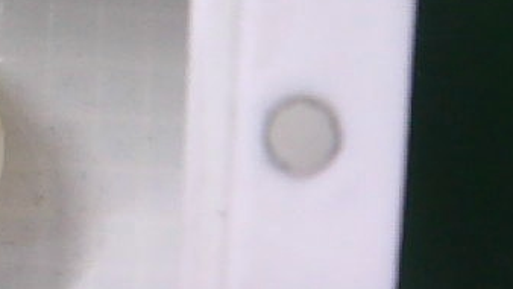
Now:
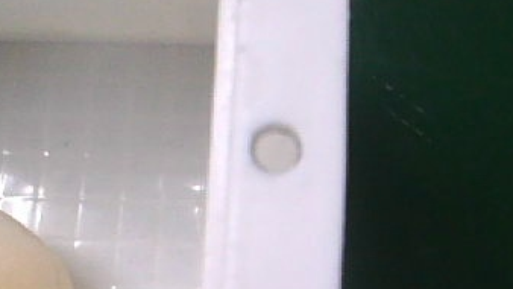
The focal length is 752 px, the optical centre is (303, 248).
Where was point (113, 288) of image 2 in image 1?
[46, 114]
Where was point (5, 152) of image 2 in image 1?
out of view
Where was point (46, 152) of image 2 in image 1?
out of view
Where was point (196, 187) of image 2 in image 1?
[142, 0]
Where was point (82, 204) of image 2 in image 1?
[3, 10]
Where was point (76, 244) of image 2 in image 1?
out of view
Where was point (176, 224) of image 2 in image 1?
[118, 40]
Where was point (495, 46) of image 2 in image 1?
out of view
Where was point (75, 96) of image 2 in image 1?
out of view
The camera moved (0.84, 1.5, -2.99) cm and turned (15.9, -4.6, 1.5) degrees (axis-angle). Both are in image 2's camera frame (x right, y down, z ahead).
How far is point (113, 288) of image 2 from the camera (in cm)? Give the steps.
Match in image 1: (46, 114)
Lens distortion: small
Without the rotation = (46, 114) rotated by (-15.9, 4.6, -1.5) degrees = (113, 331)
Shift in y = 331 - 288 = 43 px
Pixels from centre = 331 - 248 = 83 px
Depth = (focal length * move down - pixels from centre * move ahead) / shift = (752 * 1.5 - 83 * (-2.99)) / 43 = (1128 - (-248.17)) / 43 = 1376.17 / 43 = 32.0 cm
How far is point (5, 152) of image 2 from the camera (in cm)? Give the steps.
Match in image 1: out of view, so can't triangulate
Depth by eye ~ 32.4 cm
